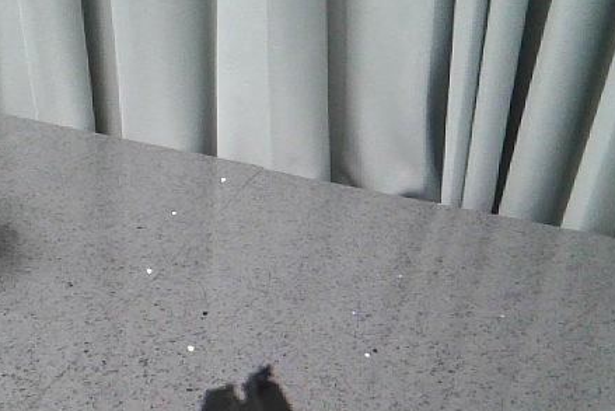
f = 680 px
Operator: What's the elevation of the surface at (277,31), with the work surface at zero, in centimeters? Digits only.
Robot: 14.2
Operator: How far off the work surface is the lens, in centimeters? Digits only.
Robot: 29.5
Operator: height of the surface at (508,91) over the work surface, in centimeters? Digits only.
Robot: 11.0
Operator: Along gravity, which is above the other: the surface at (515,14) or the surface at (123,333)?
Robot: surface at (515,14)
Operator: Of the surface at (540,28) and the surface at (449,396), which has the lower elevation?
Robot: surface at (449,396)
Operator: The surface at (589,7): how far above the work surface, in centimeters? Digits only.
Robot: 18.7
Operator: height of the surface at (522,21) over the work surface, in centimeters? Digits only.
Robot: 17.0
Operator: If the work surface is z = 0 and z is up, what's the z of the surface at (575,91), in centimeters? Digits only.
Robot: 11.6
